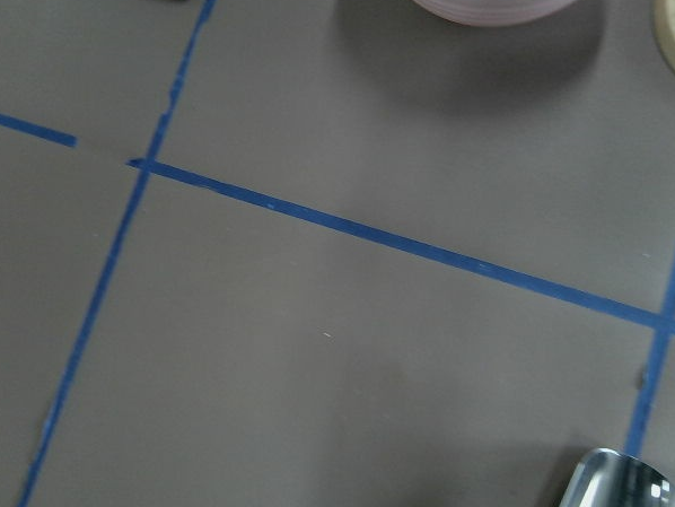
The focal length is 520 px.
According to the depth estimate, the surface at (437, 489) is 14 inches from the camera.
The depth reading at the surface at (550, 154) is 15 inches.
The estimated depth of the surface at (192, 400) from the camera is 16 inches.
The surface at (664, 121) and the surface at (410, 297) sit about 9 inches from each other.
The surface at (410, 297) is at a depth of 15 inches.
